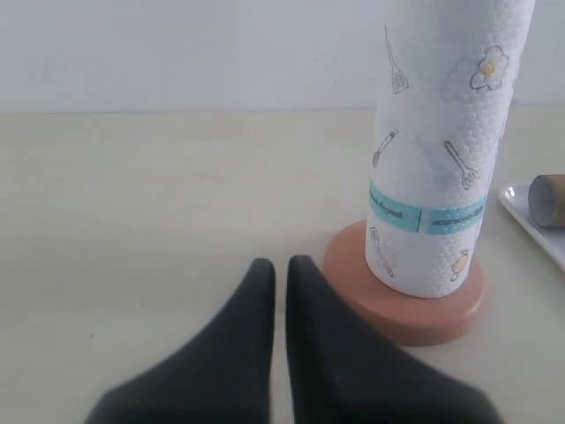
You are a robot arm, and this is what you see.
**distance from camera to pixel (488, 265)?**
The camera is 38.1 centimeters from pixel (488, 265).

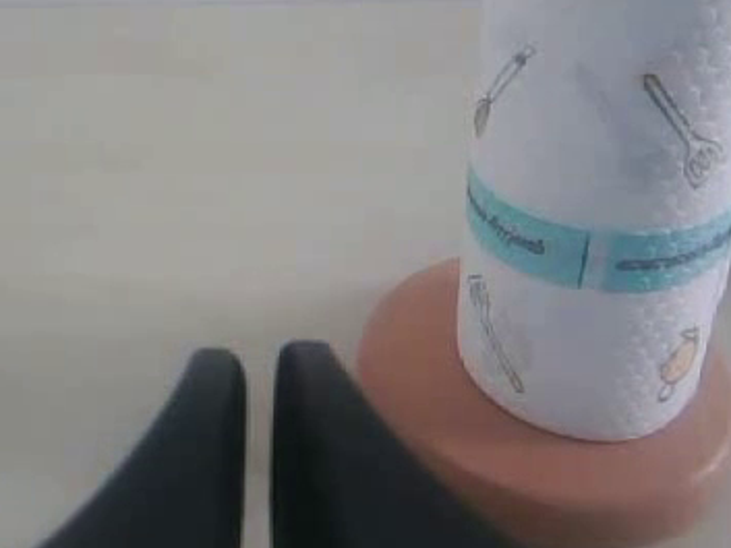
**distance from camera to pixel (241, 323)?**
The camera is 40.8 centimeters from pixel (241, 323).

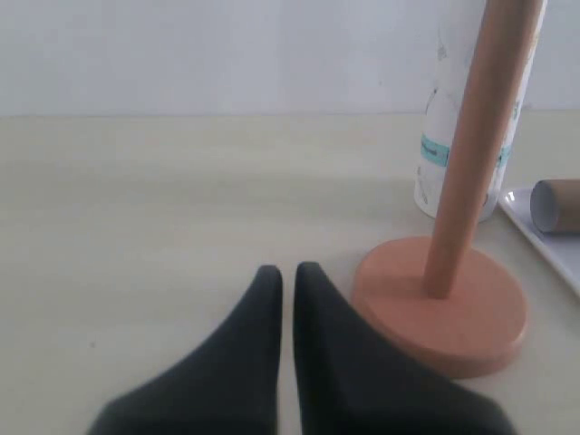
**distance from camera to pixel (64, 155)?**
The camera is 58.2 centimeters from pixel (64, 155).

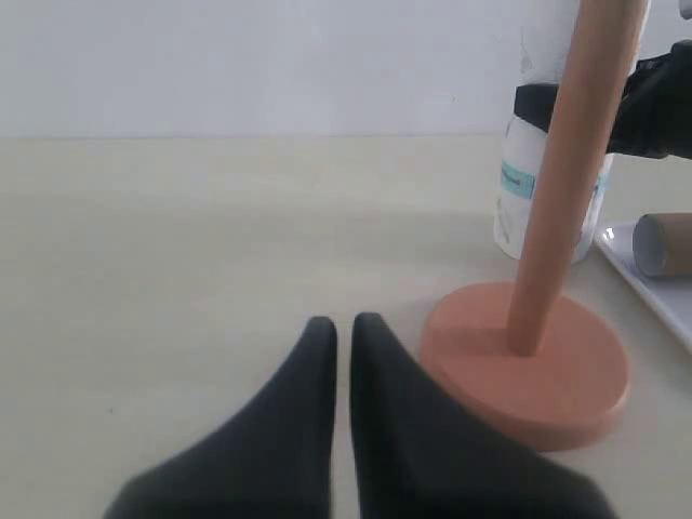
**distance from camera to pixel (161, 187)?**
The camera is 57.3 centimeters from pixel (161, 187).

